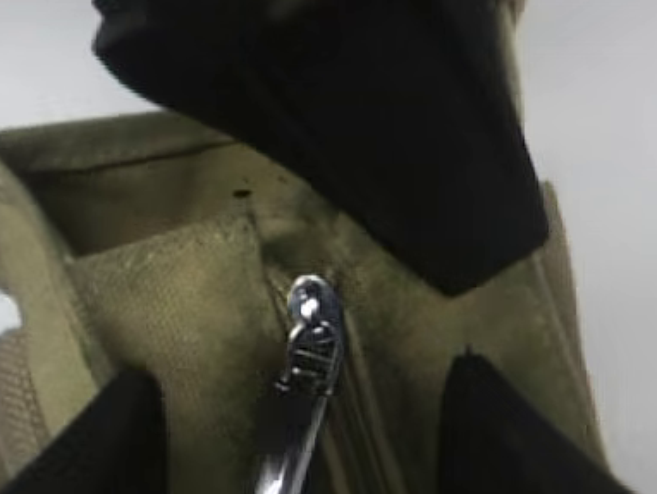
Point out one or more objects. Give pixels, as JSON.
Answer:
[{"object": "zipper", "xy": [355, 462]}]

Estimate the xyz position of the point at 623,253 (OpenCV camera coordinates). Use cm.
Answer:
(11.6, 0.3, 33.7)

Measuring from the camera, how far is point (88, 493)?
0.085 meters

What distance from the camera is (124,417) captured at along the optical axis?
9.9 centimetres

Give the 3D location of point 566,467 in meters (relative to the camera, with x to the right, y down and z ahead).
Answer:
(0.025, 0.023, 0.089)

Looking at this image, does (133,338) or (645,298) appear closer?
(133,338)

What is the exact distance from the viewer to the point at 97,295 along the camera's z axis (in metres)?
0.126

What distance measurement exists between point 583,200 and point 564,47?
0.066 m

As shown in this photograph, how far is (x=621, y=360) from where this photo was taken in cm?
32.6

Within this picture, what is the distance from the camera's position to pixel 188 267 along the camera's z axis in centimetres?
12.8

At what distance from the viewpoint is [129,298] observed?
127 millimetres

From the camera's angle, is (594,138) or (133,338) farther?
(594,138)

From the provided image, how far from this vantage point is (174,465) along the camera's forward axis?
0.123 meters

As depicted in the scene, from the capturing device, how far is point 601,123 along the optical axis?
349mm

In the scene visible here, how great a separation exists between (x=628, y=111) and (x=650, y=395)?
4.54 inches

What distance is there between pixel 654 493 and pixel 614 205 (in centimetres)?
11.1

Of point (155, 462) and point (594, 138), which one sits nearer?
point (155, 462)
